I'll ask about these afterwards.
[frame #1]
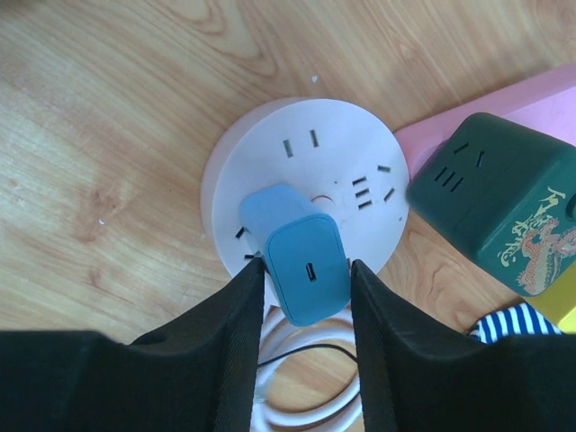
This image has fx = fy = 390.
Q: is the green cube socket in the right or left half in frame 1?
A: right
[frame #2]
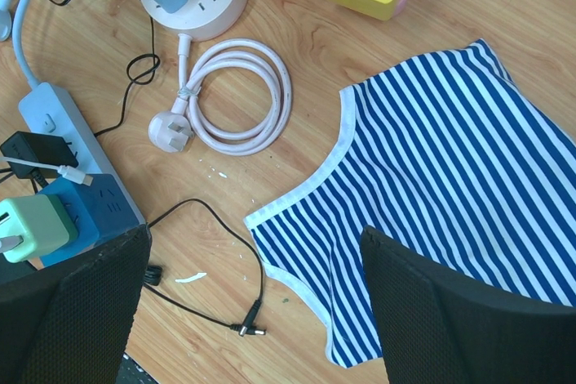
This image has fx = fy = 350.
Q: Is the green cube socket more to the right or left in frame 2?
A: left
